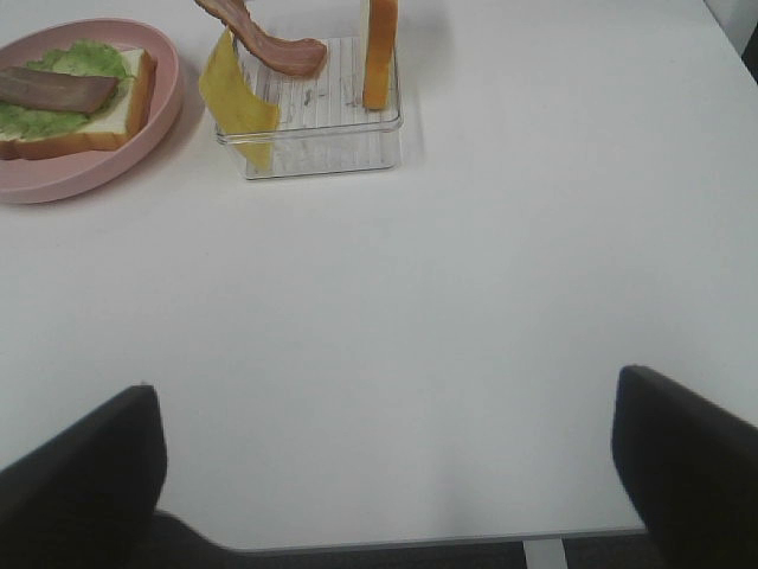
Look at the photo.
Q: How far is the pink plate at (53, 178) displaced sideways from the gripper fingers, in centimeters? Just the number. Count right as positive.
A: -24.4
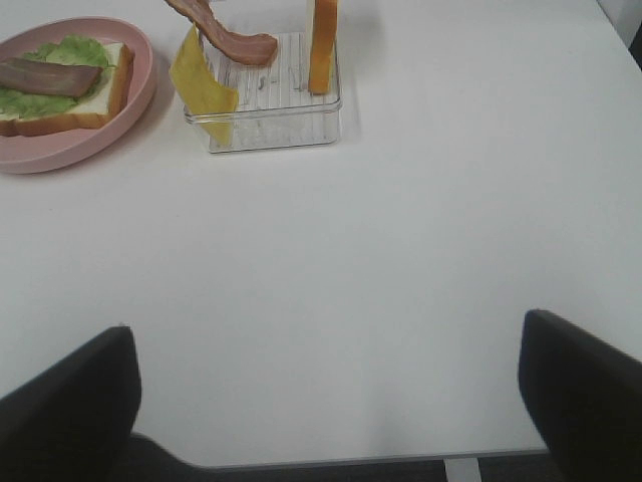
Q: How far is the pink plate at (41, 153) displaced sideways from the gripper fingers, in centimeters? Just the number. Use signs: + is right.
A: -24.8
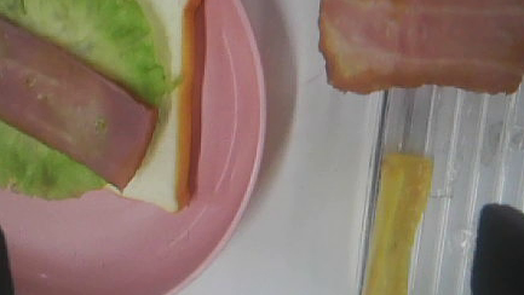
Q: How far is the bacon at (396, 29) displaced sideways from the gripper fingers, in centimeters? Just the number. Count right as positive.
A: 6.4
